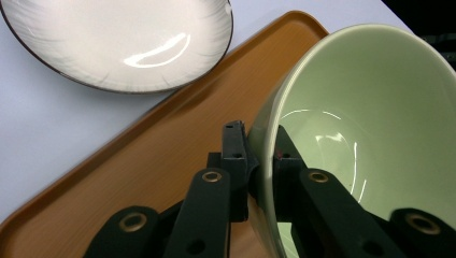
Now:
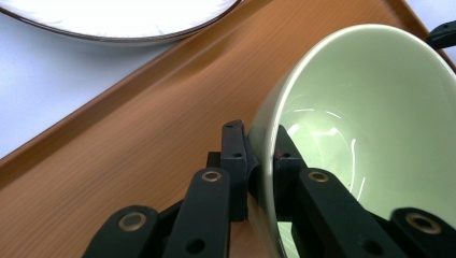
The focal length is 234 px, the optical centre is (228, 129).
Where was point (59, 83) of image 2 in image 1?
[98, 121]
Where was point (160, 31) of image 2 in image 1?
[168, 84]
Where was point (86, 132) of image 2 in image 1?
[117, 155]
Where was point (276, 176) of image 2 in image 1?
moved
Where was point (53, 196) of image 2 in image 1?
[96, 200]
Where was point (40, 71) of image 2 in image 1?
[85, 114]
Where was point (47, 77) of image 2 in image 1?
[90, 118]
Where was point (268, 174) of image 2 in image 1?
moved
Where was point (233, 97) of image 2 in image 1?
[220, 126]
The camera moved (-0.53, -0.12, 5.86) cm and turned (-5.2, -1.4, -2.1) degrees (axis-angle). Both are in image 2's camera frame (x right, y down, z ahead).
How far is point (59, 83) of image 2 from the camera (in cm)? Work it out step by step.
In image 1: (98, 121)
Lens distortion: small
Without the rotation = (98, 121) rotated by (5.2, 1.4, 2.1) degrees = (105, 95)
Shift in x = 105 - 59 = 46 px
Pixels from centre = 105 - 228 = -123 px
Depth = (focal length * move right - pixels from centre * move ahead) / shift = (234 * (-0.53) - (-123) * 5.86) / 46 = (-124.02 - (-720.78)) / 46 = 596.76 / 46 = 13.0 cm
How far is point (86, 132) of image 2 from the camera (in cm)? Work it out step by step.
In image 1: (117, 155)
Lens distortion: small
Without the rotation = (117, 155) rotated by (5.2, 1.4, 2.1) degrees = (124, 130)
Shift in x = 124 - 86 = 38 px
Pixels from centre = 124 - 228 = -104 px
Depth = (focal length * move right - pixels from centre * move ahead) / shift = (234 * (-0.53) - (-104) * 5.86) / 38 = (-124.02 - (-609.44)) / 38 = 485.42 / 38 = 12.8 cm
